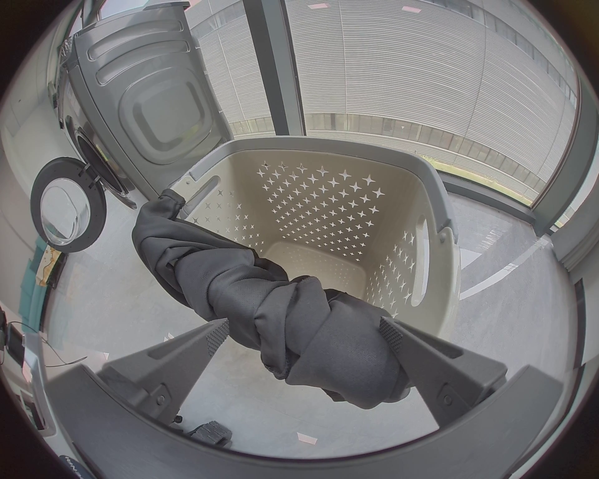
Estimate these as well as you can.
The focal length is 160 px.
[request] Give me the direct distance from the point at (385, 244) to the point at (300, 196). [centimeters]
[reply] 19.6 centimeters
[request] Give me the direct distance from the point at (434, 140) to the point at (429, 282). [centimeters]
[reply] 75.0 centimeters
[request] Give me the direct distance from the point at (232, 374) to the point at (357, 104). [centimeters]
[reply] 101.8 centimeters
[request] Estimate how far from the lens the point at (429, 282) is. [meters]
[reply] 0.122 meters
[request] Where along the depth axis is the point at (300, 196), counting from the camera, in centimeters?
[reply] 33.4 centimeters
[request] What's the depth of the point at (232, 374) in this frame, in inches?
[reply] 13.5 inches
